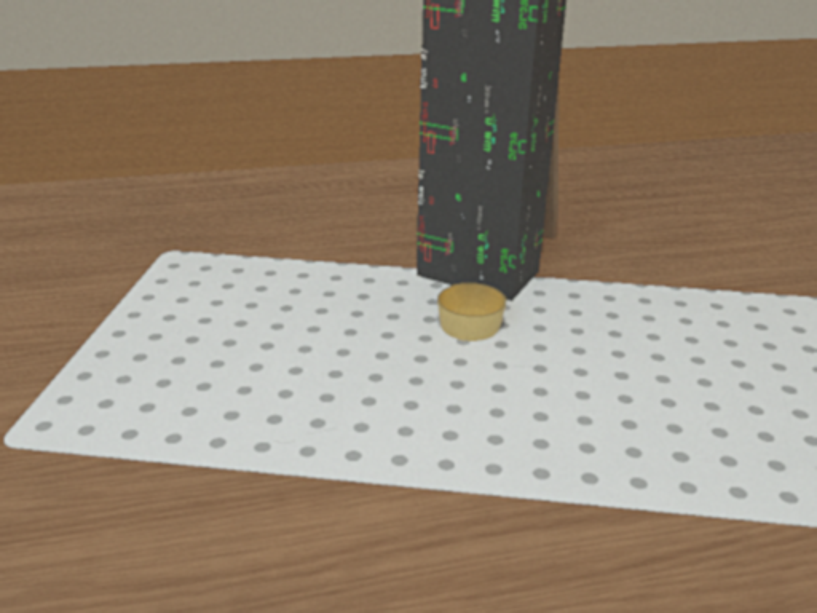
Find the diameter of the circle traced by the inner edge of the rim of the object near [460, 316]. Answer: 4 cm
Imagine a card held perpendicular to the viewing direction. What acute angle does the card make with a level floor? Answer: 61°
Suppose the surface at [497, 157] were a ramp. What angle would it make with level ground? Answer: 90°
